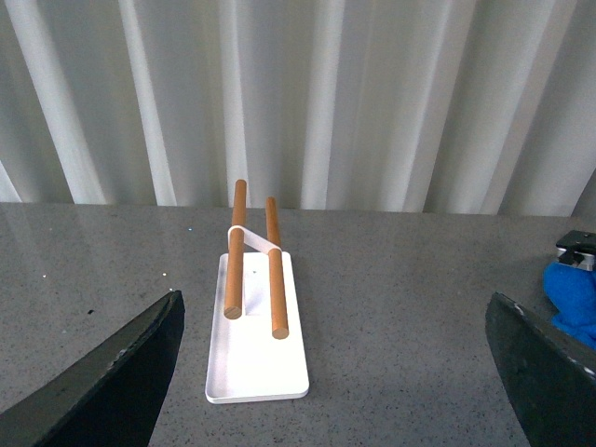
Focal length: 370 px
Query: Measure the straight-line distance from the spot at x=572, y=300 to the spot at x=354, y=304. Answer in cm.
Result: 27.1 cm
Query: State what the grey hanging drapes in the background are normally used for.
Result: Blocking light or giving privacy
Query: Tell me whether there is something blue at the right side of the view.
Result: Yes, there is.
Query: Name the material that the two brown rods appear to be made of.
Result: Wood, by the look of it
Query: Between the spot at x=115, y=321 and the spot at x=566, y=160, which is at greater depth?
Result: the spot at x=566, y=160
